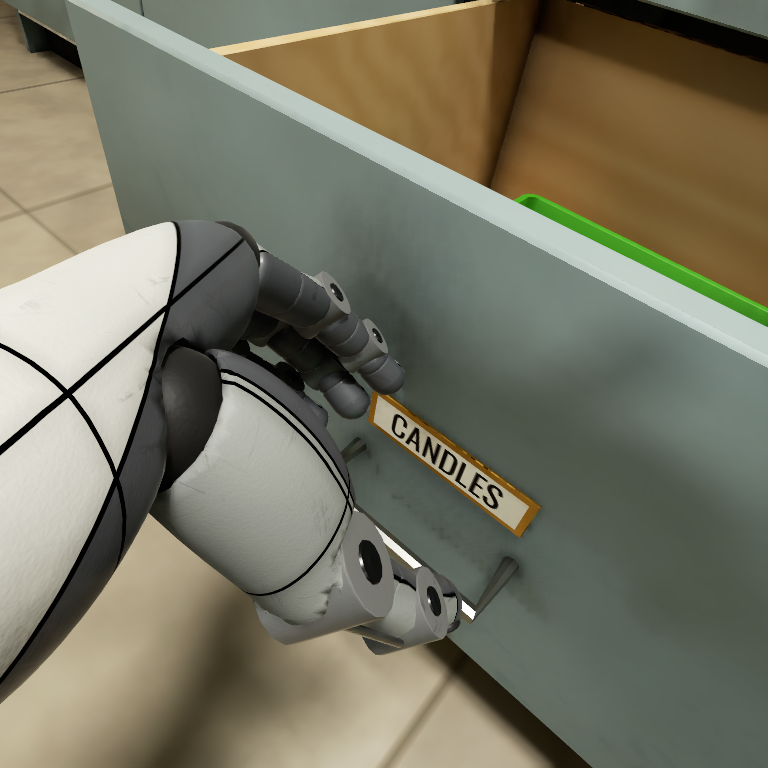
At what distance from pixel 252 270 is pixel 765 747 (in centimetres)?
26.3

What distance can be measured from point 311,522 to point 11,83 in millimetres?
1326

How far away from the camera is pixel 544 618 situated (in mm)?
269

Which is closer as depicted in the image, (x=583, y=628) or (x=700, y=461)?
(x=700, y=461)

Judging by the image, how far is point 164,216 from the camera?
315 millimetres

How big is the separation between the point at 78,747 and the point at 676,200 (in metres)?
0.702

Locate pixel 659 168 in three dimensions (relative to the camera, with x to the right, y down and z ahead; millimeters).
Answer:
(284, -222, 555)

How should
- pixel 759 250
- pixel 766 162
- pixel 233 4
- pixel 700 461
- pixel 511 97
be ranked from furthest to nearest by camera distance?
pixel 233 4
pixel 511 97
pixel 759 250
pixel 766 162
pixel 700 461

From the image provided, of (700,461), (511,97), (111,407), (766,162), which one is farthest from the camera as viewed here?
(511,97)

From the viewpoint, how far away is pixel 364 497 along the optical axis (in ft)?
1.088

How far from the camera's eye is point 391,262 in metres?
0.211

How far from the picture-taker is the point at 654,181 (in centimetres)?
56.5

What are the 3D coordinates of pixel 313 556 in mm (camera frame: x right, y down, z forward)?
(-13, 31, 96)

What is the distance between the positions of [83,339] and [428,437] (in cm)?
19.3

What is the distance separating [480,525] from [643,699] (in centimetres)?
10.7

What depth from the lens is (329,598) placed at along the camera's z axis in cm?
10.3

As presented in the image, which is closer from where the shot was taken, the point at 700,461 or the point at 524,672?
the point at 700,461

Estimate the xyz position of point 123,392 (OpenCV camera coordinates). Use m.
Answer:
(-0.034, 0.001, 0.070)

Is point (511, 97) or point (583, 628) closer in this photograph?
point (583, 628)

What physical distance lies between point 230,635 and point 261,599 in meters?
0.377

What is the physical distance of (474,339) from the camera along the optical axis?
0.665ft

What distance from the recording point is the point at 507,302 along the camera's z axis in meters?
0.184

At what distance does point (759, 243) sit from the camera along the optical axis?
53.1 centimetres
